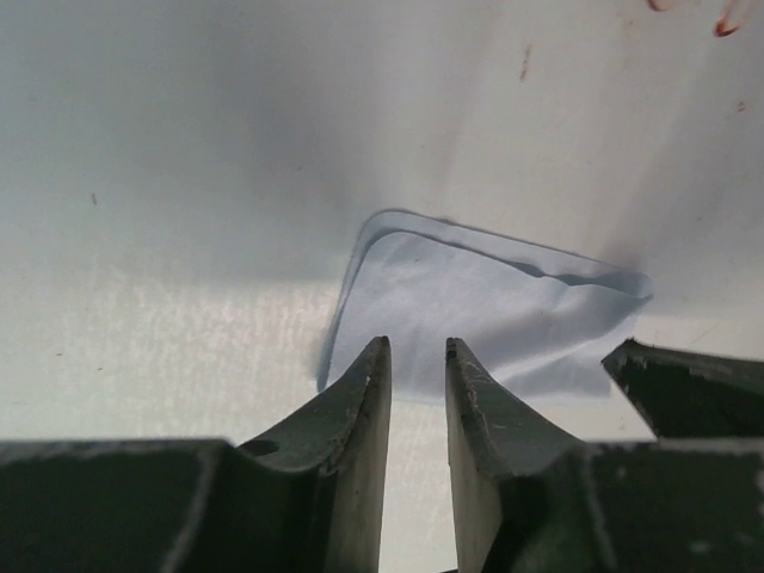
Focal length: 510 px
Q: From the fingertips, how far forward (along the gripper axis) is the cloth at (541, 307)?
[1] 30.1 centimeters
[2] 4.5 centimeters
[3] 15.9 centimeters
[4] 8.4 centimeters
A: [2]
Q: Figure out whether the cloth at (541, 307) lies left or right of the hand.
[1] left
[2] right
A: [2]
